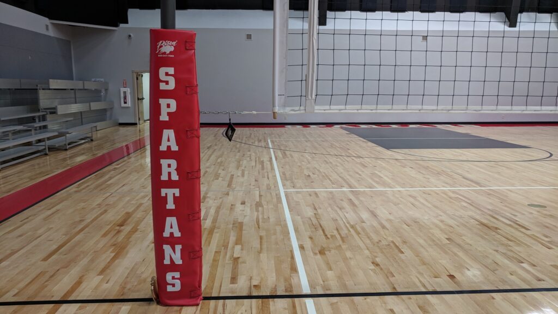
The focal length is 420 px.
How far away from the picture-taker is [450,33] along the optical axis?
41.3ft

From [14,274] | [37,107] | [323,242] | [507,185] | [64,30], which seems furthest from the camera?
[64,30]

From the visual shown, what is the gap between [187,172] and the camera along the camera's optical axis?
2.51m

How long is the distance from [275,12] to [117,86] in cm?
998

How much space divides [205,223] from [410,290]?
6.92 feet

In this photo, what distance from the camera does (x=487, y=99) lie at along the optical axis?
1299 centimetres

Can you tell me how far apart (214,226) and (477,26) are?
38.3 ft

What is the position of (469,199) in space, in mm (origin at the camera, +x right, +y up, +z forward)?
(2281, -506, 4988)

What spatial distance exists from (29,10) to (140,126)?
4155 millimetres

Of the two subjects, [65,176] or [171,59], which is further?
[65,176]

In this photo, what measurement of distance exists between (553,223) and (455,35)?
9.91m

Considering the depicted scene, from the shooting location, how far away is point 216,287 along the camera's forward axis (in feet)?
9.33

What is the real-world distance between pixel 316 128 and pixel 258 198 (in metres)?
7.60

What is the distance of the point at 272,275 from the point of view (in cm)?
302

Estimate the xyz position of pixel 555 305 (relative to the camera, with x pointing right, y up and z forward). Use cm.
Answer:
(172, -93, 260)

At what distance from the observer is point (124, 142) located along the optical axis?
9461 mm

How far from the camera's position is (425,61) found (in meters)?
11.8

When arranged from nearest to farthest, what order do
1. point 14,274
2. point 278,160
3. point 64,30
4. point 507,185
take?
point 14,274 → point 507,185 → point 278,160 → point 64,30

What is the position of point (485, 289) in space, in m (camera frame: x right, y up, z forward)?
(1.40, -0.89, 2.82)

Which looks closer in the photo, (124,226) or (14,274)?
(14,274)

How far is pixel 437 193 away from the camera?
5262 mm

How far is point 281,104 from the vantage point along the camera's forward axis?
4.33 m

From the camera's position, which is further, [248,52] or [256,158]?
[248,52]
